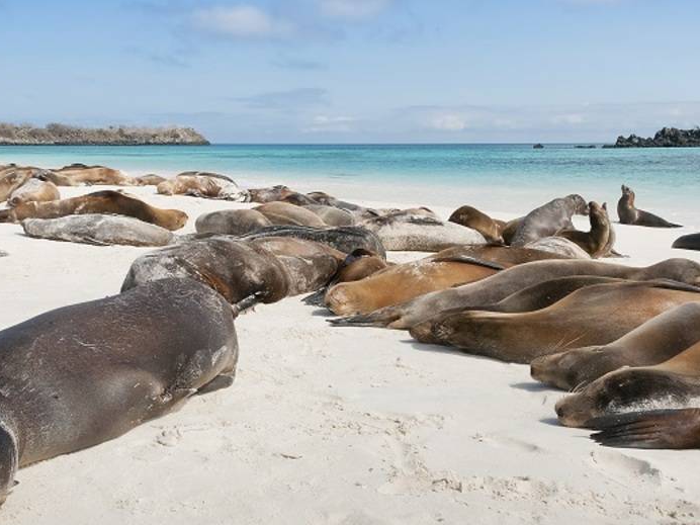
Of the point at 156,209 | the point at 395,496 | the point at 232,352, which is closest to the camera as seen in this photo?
the point at 395,496

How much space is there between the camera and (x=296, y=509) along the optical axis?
10.3 feet

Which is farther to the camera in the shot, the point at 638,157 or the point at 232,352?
the point at 638,157

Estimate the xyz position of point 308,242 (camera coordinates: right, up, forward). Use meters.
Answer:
(-0.37, 0.18, 8.39)

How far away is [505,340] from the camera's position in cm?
542

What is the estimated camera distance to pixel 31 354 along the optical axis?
12.7 feet

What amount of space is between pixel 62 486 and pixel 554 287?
3567 mm

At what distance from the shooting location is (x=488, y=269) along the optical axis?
23.5 feet

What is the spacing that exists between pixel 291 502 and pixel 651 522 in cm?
122

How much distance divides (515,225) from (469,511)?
28.4 feet

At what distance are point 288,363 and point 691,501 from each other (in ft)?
8.71

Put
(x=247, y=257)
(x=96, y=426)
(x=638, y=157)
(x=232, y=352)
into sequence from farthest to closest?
(x=638, y=157) > (x=247, y=257) > (x=232, y=352) > (x=96, y=426)

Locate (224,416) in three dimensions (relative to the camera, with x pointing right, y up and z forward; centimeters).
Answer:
(-57, -70, 423)

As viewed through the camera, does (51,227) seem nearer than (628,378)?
No

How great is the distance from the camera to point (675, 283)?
18.6 feet

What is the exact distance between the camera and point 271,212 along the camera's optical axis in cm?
1157

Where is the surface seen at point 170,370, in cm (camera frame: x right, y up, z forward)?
(-81, -49, 426)

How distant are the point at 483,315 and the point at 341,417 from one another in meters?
1.76

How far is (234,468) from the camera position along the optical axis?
3.54 metres

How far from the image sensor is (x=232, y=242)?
752 centimetres

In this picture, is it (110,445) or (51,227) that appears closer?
(110,445)

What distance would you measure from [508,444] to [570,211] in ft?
27.5

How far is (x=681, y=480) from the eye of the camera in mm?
3310
